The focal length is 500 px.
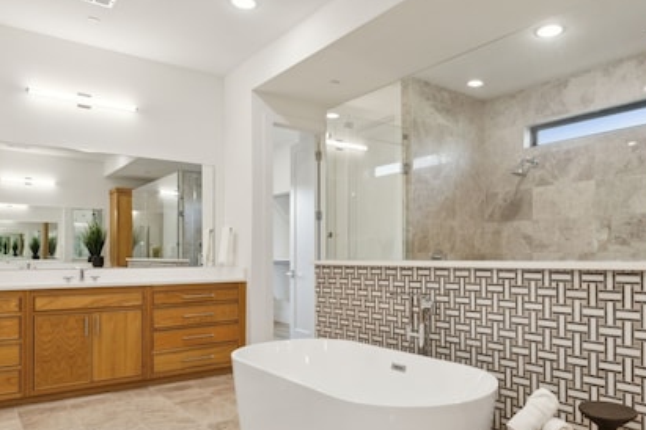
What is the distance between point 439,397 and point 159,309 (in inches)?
104

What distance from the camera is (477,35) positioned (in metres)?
3.32

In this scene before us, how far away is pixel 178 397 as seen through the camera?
3.72m

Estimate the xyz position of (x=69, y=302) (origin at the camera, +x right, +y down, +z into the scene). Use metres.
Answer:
(-1.78, 0.64, 3.78)

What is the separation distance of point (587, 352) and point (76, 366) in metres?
3.44

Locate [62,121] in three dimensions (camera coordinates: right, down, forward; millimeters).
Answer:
(-2020, -719, 4288)

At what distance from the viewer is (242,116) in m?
4.66

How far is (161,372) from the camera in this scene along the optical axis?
4070 millimetres

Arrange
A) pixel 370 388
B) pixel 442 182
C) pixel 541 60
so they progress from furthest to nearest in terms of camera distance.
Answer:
pixel 442 182, pixel 541 60, pixel 370 388

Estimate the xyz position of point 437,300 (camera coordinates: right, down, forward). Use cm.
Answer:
(64, 48, 266)

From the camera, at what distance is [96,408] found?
11.5ft

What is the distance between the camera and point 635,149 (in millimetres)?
3259

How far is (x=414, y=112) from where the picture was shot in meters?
3.98

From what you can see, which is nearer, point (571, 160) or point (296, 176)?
point (571, 160)

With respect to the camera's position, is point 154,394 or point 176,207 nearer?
point 154,394

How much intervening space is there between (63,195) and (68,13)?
136 centimetres

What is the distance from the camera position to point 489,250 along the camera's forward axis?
4.10 meters

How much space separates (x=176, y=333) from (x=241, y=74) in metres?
2.34

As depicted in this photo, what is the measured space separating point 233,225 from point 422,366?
2822 mm

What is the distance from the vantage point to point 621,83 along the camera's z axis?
11.4 ft

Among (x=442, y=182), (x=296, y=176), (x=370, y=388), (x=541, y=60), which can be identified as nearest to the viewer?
(x=370, y=388)

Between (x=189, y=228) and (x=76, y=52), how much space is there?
164cm

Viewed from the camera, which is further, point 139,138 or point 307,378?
point 139,138
